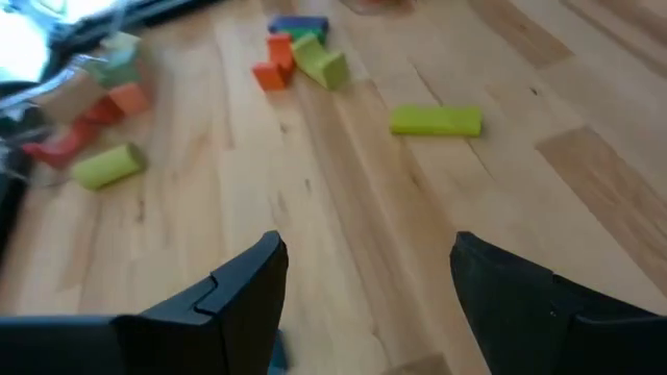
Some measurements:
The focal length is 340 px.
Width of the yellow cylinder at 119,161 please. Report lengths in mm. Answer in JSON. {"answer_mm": 29}
